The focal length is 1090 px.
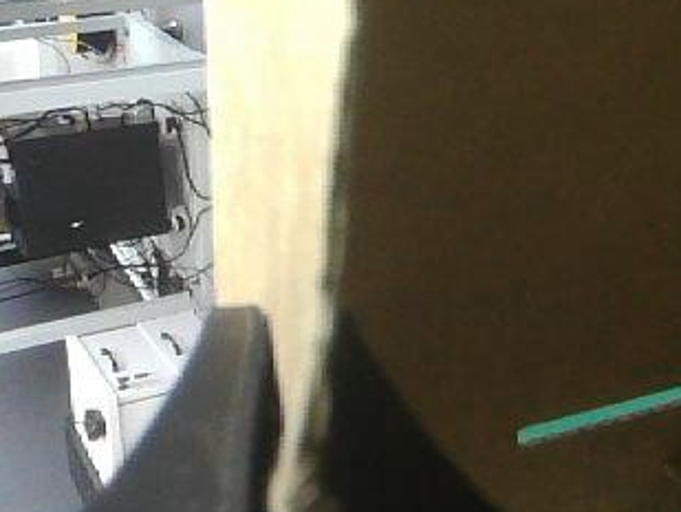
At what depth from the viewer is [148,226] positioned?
2.918 metres

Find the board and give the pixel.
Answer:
(631, 18)

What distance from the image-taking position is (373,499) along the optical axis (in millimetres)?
82

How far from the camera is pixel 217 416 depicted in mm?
94

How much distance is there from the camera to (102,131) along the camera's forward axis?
2.774m

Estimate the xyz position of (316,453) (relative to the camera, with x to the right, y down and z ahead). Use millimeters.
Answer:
(-2, 16, 91)

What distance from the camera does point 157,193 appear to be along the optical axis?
2.900 metres

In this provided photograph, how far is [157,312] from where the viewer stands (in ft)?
8.798

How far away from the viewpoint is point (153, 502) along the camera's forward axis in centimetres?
8.2

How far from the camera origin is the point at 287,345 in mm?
107
